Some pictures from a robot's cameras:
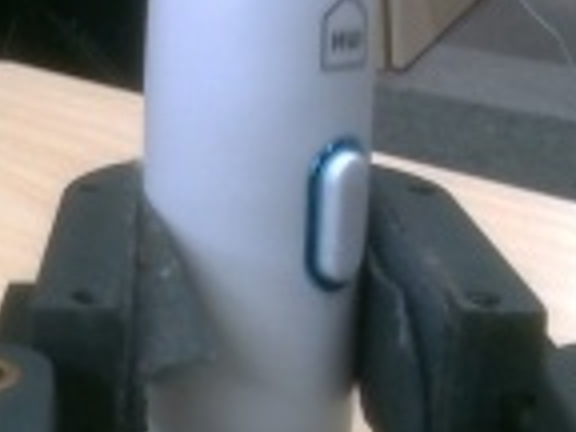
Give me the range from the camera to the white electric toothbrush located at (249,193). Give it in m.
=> 0.088
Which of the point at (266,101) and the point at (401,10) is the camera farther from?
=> point at (401,10)
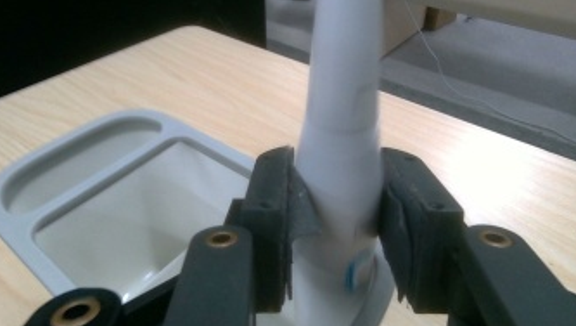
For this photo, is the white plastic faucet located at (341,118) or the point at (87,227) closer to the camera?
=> white plastic faucet located at (341,118)
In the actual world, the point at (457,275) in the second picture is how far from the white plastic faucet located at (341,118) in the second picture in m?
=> 0.040
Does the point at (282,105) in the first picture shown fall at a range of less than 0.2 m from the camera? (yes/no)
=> yes
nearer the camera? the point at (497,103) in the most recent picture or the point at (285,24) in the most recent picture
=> point at (497,103) in the most recent picture
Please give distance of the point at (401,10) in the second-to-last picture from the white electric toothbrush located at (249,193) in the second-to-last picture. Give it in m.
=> 1.577
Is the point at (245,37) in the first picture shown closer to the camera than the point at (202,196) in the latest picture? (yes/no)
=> yes
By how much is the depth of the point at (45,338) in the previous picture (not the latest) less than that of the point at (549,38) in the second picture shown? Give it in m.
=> 1.754
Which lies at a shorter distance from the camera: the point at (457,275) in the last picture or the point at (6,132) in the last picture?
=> point at (457,275) in the last picture
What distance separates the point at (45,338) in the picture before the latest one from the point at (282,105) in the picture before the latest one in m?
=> 0.032
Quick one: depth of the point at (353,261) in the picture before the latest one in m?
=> 0.093
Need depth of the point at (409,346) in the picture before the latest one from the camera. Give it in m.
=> 0.085
